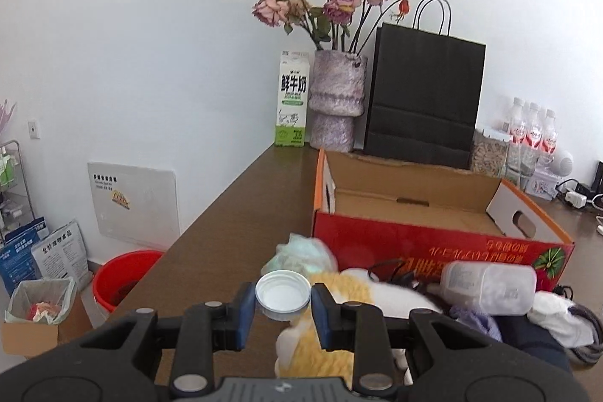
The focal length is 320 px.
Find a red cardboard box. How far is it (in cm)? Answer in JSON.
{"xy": [377, 210], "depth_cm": 48.2}
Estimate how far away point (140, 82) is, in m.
0.907
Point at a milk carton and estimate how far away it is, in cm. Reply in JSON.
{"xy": [295, 67], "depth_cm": 70.9}
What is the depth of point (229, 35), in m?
0.791
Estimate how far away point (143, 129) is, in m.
0.980
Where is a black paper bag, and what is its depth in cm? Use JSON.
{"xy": [427, 78], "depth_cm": 63.5}
